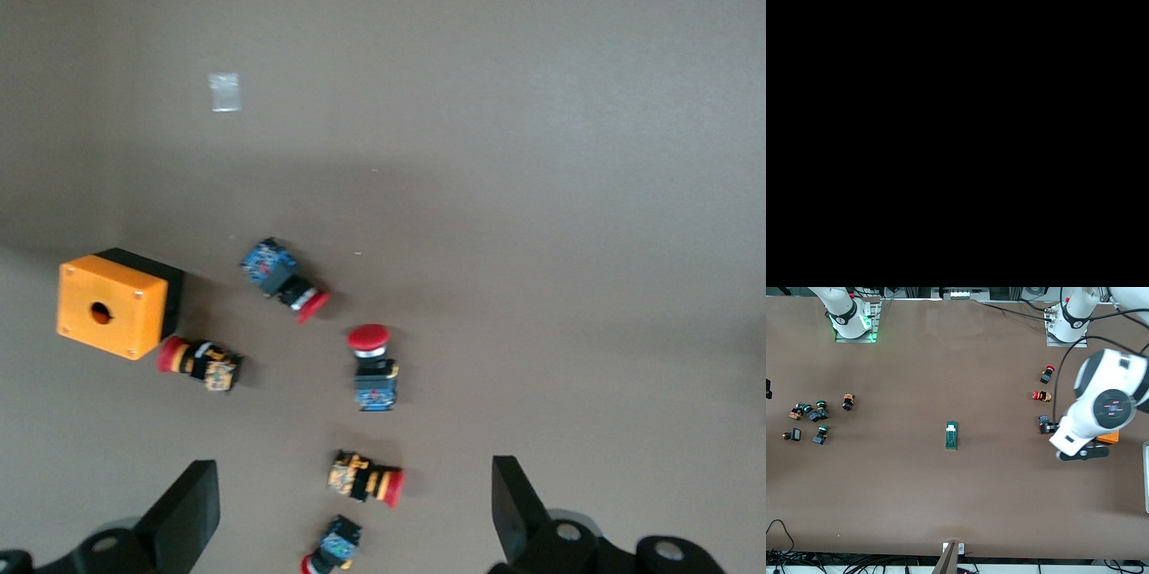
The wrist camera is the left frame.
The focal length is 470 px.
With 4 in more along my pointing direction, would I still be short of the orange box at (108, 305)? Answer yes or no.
yes
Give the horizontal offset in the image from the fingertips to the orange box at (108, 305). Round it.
My estimate is 23 cm left.
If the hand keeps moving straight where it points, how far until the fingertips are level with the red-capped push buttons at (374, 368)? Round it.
I'd say 27 cm.
